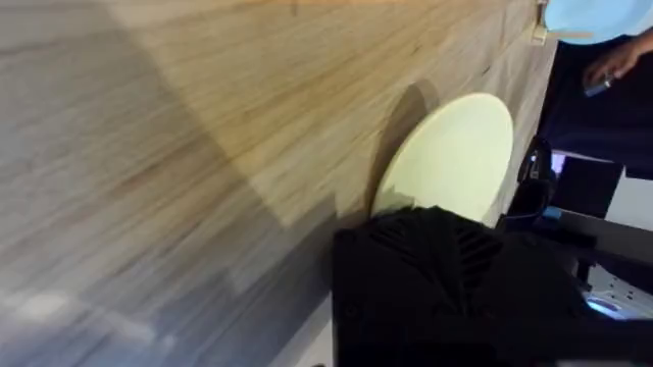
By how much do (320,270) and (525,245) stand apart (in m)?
0.09

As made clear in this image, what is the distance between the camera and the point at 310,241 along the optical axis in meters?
0.15

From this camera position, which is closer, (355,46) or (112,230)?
(112,230)

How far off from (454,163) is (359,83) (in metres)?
0.08

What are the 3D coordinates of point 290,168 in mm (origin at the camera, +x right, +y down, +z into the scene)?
(-11, -6, 125)

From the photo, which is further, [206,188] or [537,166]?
[537,166]

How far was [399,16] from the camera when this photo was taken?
0.16 m

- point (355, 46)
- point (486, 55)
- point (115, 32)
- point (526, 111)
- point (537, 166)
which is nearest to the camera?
point (115, 32)

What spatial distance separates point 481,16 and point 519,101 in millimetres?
339

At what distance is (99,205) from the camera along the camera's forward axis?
0.246 feet

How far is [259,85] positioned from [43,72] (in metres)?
0.05

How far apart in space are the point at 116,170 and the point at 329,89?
7.8 cm

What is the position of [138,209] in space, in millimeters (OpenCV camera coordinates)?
(-41, 5, 82)

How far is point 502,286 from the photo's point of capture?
13.7 centimetres

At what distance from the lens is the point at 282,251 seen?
133 mm

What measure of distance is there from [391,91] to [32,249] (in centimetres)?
14.9

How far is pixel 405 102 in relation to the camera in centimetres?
19.3

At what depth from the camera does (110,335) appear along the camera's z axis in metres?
0.08

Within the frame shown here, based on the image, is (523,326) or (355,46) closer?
(523,326)

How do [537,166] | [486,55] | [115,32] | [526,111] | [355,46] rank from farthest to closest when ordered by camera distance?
[537,166], [526,111], [486,55], [355,46], [115,32]

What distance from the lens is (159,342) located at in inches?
3.80

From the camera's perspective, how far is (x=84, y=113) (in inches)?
2.70

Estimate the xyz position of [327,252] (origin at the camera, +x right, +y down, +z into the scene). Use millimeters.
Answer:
(2, 28, 162)
